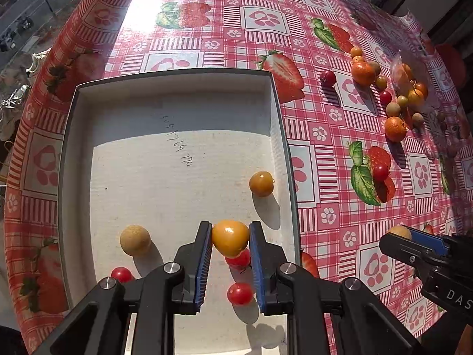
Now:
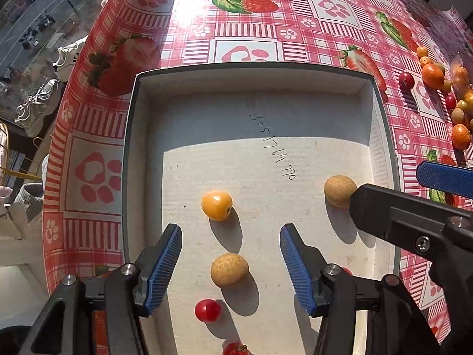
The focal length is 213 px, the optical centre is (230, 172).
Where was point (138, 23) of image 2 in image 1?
[91, 39]
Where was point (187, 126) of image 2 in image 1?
[116, 125]
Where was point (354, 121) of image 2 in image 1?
[258, 115]
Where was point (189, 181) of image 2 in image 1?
[113, 168]
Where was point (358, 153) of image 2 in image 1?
[257, 143]
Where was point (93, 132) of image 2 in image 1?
[49, 129]
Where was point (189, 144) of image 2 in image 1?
[115, 139]
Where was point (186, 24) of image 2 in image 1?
[129, 40]
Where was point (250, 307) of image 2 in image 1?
hidden
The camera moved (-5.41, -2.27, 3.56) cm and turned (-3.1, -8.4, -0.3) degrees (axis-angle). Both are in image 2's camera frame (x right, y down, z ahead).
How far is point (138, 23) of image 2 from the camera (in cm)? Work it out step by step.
Match in image 1: (91, 39)
Lens distortion: too large to triangulate
Depth ≈ 18.8 cm
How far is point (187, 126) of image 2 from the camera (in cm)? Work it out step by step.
Match in image 1: (116, 125)
Lens distortion: too large to triangulate
Depth ≈ 17.3 cm
